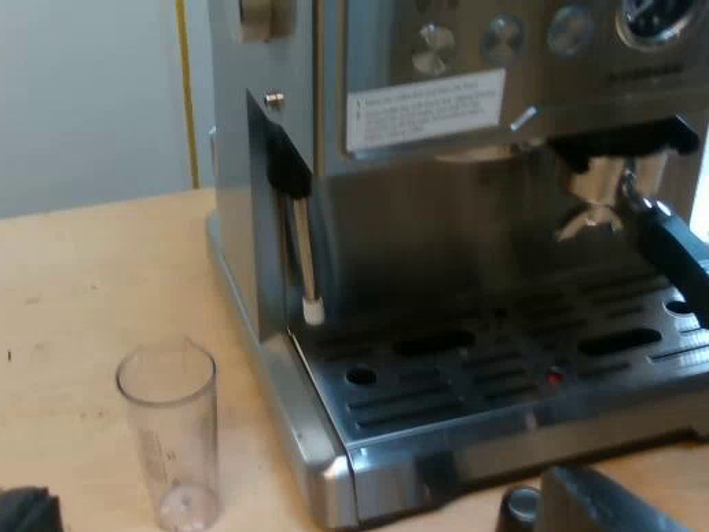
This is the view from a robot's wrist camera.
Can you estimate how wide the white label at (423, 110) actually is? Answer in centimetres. That'd be about 2.5 centimetres.
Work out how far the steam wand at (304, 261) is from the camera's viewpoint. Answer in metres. About 0.485 metres from the camera.
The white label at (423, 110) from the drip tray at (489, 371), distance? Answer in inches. It's about 8.2 inches.
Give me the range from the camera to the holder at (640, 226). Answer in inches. I'd say 17.5 inches.
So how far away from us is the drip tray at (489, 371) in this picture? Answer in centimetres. That's 50.4 centimetres.
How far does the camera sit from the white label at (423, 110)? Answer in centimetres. It's roughly 34.3 centimetres from the lens.
